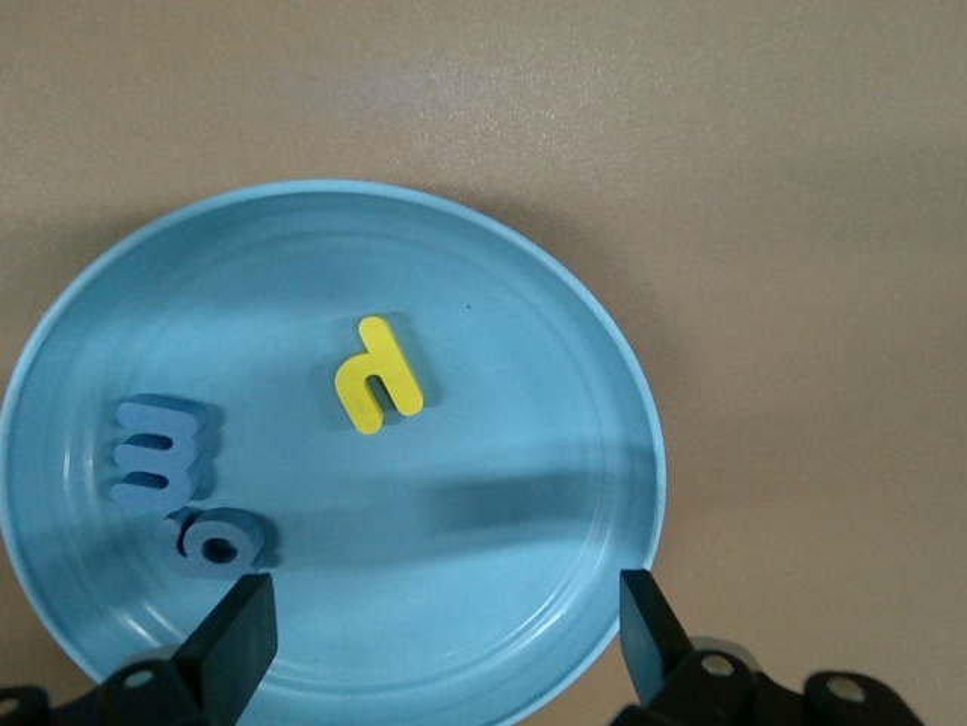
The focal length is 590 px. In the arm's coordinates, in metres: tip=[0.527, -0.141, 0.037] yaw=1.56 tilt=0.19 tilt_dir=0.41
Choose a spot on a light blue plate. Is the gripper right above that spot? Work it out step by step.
Light blue plate: at (512, 456)
Going straight down, the gripper lands at: (445, 505)
Gap right in the image ≈ 0.023 m
Gap up in the image ≈ 0.018 m
Image right, in the arm's axes = (cos(yaw), sin(yaw)) = (cos(1.56), sin(1.56)) = (0.011, 1.000)
Image up, in the arm's axes = (-sin(yaw), cos(yaw)) = (-1.000, 0.011)
Move = gap right × image right + gap up × image up = 0.023 × (0.011, 1.000) + 0.018 × (-1.000, 0.011) = (-0.018, 0.023) m
Target = tip + move = (0.527, -0.141) + (-0.018, 0.023) = (0.509, -0.118) m
Length of the move = √((-0.018)² + 0.023²) = 0.029 m
Lined up (within 0.02 m)? 0.029 ≥ 0.02, so no
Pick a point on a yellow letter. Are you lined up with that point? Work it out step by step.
Yellow letter: at (378, 374)
Going straight down, the gripper lands at: (445, 505)
Gap right in the image ≈ -0.020 m
Gap up in the image ≈ 0.050 m
Image right, in the arm's axes = (cos(yaw), sin(yaw)) = (cos(1.56), sin(1.56)) = (0.011, 1.000)
Image up, in the arm's axes = (-sin(yaw), cos(yaw)) = (-1.000, 0.011)
Move = gap right × image right + gap up × image up = -0.020 × (0.011, 1.000) + 0.050 × (-1.000, 0.011) = (-0.050, -0.019) m
Target = tip + move = (0.527, -0.141) + (-0.050, -0.019) = (0.477, -0.160) m
Length of the move = √((-0.050)² + (-0.019)²) = 0.053 m
Lined up (within 0.02 m)? 0.053 ≥ 0.02, so no
